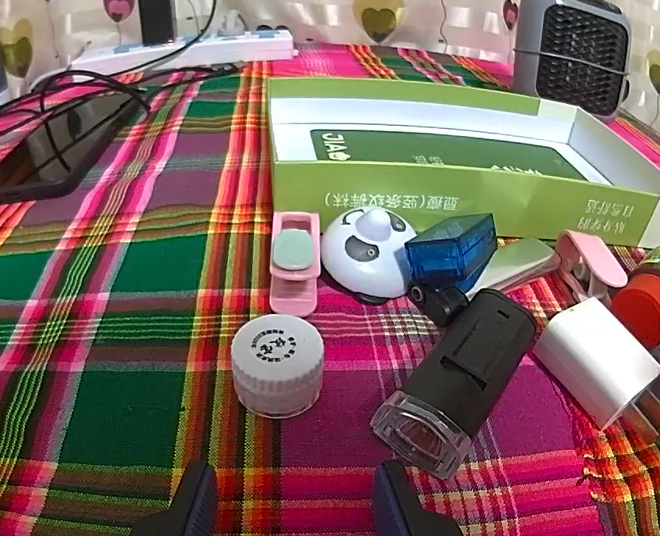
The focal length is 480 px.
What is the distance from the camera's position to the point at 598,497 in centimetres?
11.7

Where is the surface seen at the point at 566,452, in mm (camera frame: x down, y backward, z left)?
(54, -130, -76)

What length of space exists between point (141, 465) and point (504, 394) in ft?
0.380

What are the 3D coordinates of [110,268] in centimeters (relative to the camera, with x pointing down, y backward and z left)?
(-0.2, -19.0, 9.3)

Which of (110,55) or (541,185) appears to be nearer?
(541,185)

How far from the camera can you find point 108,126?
0.303 meters

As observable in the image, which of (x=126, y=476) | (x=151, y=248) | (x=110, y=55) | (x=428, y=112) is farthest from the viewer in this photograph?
(x=110, y=55)

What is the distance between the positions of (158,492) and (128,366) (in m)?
0.050

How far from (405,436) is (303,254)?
0.236ft

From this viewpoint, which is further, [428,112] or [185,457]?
[428,112]

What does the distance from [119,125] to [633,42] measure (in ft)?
2.433

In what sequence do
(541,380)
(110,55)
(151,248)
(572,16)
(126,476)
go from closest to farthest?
(126,476), (541,380), (151,248), (572,16), (110,55)

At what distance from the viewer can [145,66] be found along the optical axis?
1.571ft

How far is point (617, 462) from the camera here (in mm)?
127

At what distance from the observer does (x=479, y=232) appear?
185mm

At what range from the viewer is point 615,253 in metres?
0.229

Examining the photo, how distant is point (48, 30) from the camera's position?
50.4 cm

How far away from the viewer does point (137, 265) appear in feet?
0.632

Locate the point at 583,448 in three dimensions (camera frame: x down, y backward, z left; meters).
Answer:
(0.054, -0.131, -0.083)

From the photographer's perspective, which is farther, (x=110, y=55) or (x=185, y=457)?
(x=110, y=55)

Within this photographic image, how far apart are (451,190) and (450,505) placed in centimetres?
13.3

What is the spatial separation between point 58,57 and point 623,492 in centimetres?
72.5

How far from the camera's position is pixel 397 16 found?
587 millimetres
